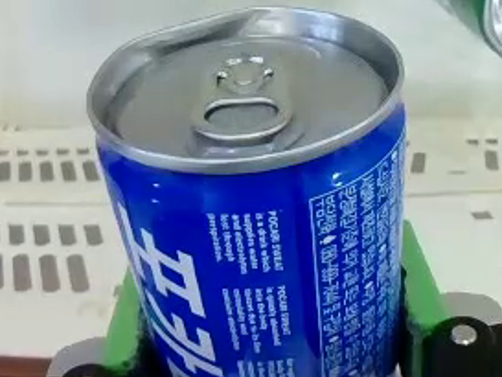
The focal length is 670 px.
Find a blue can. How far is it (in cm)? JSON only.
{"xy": [251, 267], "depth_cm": 9.7}
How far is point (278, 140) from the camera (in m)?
0.095
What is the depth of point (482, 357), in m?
0.098
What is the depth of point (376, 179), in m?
0.100
